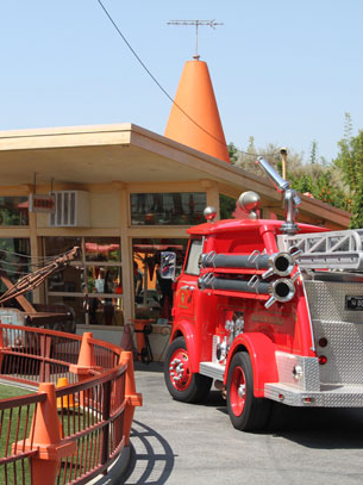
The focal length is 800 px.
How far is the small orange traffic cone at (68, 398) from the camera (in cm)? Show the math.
Opposite edges: (64, 377), (66, 409)
True span ≈ 39.3 cm
Span in the image = sqrt((66 - 64)^2 + (409 - 377)^2) = 32 px
Distance = focal length * true span / span in the image = 800 * 39.3 / 32 = 982.5 cm
